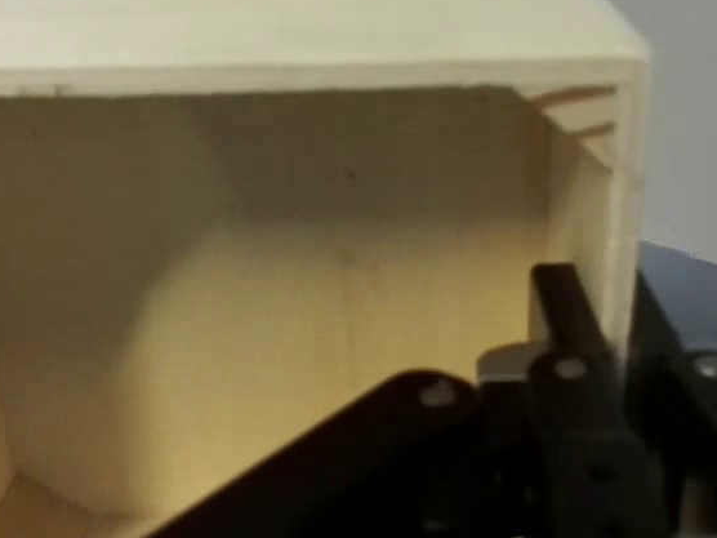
Input: Taking the spot at (368, 426) as the closer one, how much farther is the spot at (583, 287)? Give it in m. Leave out the unit.
Output: 0.041
Input: In the actual world, the spot at (272, 515) is how far from the spot at (582, 507)? Give it in m. Leave out the unit.
Output: 0.031
Input: From the camera, how far is the spot at (582, 507)? Give it in m. Leave out the unit.
Output: 0.092
Input: From where this photo was taken, how far away is the spot at (406, 305)? Give it in m. Leave out the unit.
Output: 0.215
Input: What is the direct line distance between the spot at (583, 287) and the spot at (368, 426)? Give it in m. Leave out the unit.
Output: 0.056
Input: Is the spot at (620, 263) less than 0.34 meters away from where the picture was taken?
Output: yes
